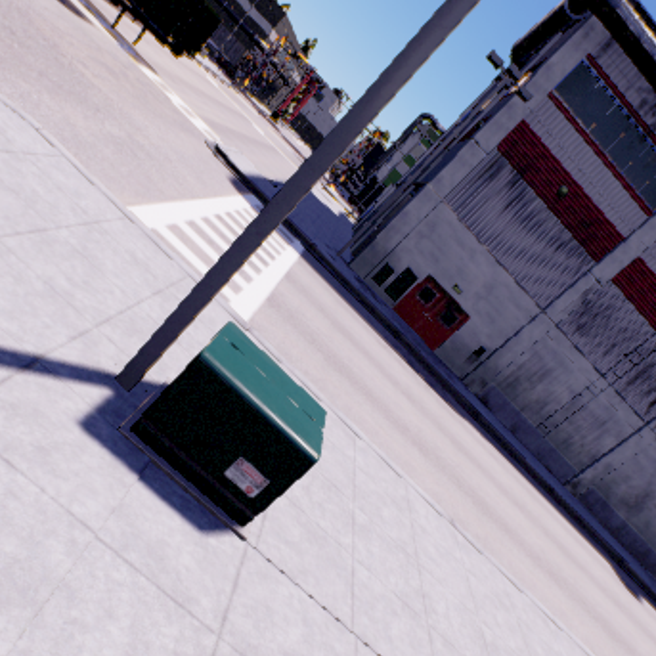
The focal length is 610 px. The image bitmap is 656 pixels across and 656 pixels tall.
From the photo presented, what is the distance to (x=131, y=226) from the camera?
9489 millimetres

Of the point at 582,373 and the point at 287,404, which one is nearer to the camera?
the point at 287,404

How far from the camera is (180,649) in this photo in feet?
12.1

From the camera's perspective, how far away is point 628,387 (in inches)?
1214

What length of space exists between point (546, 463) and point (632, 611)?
37.6ft

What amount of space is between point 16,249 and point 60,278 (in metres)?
0.49

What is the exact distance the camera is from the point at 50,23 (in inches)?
731

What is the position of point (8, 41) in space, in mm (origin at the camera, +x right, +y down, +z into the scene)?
(-6636, -5770, 13413)

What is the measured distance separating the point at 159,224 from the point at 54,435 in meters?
7.94

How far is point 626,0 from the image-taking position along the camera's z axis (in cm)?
2743

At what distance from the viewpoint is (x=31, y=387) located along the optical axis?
182 inches

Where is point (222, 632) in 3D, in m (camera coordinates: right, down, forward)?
(-0.77, 2.22, 4.11)

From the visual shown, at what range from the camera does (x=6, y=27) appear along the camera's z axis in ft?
46.5

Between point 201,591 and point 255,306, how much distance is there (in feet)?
28.5

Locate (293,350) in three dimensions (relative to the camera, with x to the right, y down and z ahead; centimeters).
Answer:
(-72, 53, 1234)

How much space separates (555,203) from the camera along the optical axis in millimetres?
29244

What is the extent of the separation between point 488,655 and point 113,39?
90.0 feet

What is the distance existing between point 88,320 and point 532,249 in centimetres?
2644

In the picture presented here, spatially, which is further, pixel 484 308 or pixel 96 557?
pixel 484 308

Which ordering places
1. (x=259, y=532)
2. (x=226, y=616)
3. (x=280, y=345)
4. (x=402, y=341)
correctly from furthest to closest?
1. (x=402, y=341)
2. (x=280, y=345)
3. (x=259, y=532)
4. (x=226, y=616)

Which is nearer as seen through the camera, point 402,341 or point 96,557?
point 96,557

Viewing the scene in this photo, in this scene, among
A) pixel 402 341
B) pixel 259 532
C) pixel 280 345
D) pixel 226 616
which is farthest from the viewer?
pixel 402 341

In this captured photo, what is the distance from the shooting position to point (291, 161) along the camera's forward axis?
63725 mm
